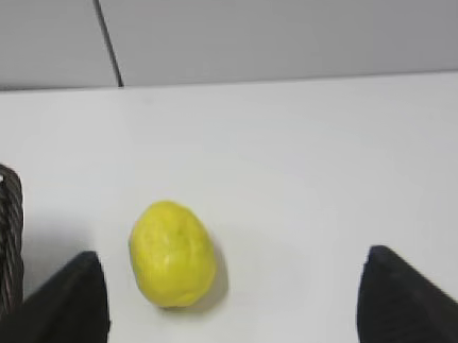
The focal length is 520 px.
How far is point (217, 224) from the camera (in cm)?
43.8
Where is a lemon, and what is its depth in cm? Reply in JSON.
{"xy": [173, 253], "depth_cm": 35.7}
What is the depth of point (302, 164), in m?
0.472
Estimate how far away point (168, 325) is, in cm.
38.9
